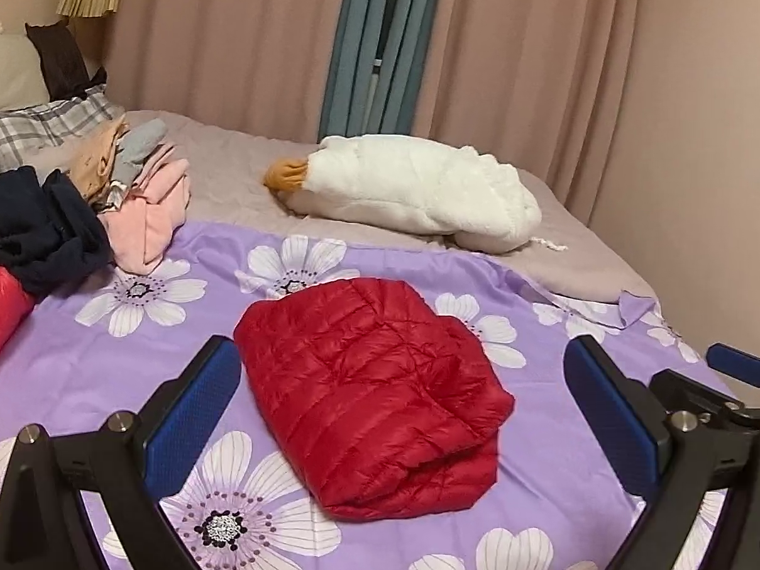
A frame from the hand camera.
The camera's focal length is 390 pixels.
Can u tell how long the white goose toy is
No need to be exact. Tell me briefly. I'd say 58 cm.
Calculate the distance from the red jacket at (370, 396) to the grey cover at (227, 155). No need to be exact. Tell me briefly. It's about 96 cm.
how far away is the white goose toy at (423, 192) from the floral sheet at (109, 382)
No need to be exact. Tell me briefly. Estimated: 63 cm.
